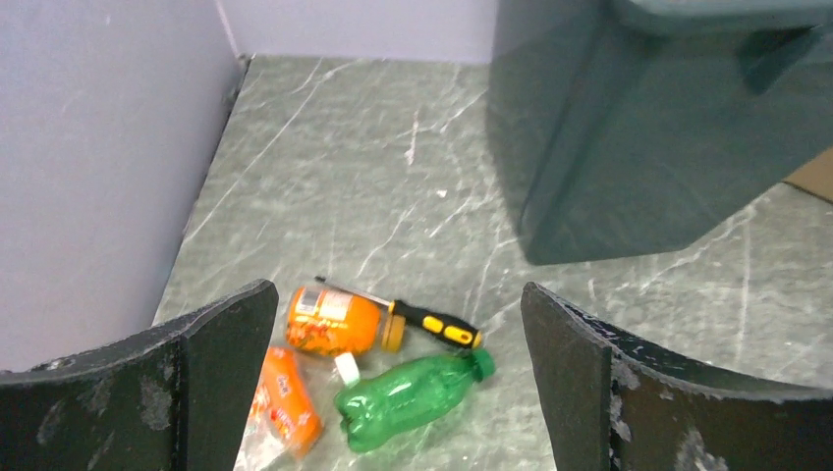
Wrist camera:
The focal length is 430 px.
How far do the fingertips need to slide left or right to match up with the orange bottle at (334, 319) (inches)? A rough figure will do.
3 inches to the left
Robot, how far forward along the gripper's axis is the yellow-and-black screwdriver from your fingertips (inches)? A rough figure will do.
5 inches
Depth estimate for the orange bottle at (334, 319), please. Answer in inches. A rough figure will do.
17 inches
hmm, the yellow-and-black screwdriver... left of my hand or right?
right
